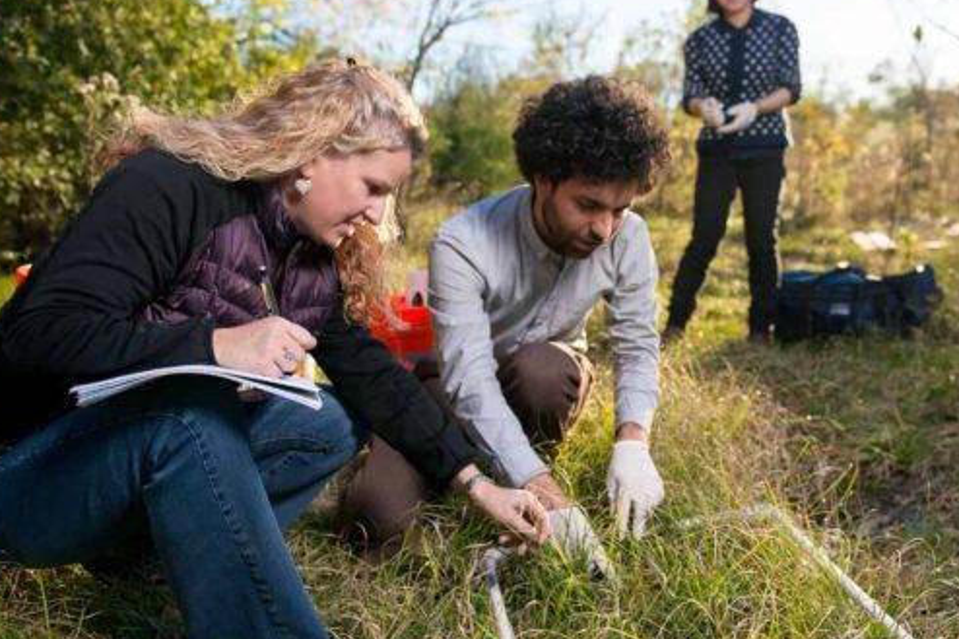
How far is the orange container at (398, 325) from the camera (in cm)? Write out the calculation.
Edge pixels: (388, 306), (434, 352)
Actual size: about 20.3 cm
Size in pixels = sqrt((434 - 388)^2 + (352 - 306)^2) = 65 px
Focal length: about 940 px
Depth = focal length * actual size / size in pixels = 940 * 20.3 / 65 = 293.6 cm
